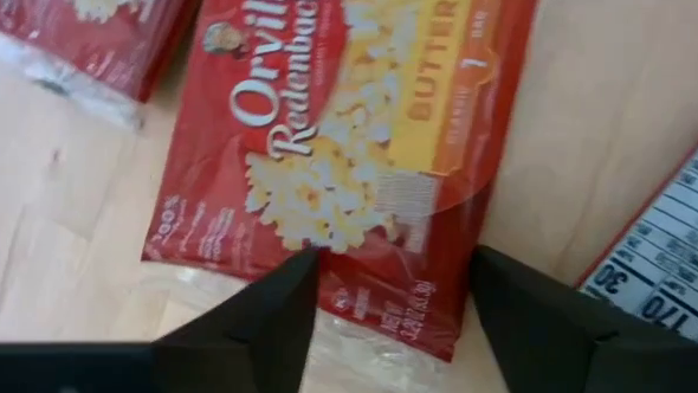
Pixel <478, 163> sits 9.4 cm from the camera.
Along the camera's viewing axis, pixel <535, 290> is 7.5 cm out.
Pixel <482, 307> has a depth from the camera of 9.6 cm.
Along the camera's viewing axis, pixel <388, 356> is 10.6 cm out.
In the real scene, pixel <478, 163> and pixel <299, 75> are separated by 5.5 cm, point to point.
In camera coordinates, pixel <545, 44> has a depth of 9.9 cm.
